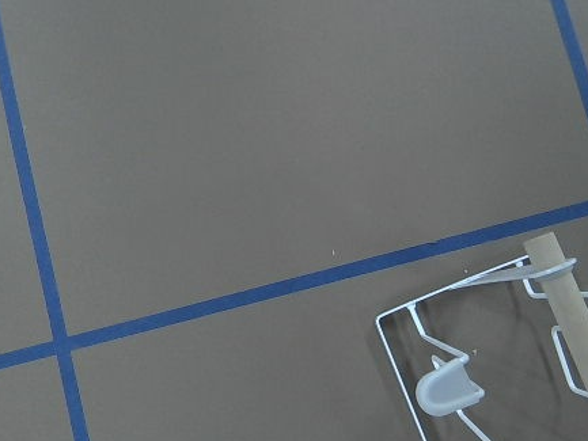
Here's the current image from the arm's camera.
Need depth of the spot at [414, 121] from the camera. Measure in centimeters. It's roughly 45.1 cm from the lens.
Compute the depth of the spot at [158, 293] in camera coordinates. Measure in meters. The spot at [158, 293] sits about 0.446 m away.
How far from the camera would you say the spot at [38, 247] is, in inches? Looks like 18.0 in.
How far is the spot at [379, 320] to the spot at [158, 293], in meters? Straight line: 0.156 m.
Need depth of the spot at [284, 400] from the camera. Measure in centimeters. It's 43.1 cm away.
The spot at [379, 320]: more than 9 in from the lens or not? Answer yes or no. Yes.
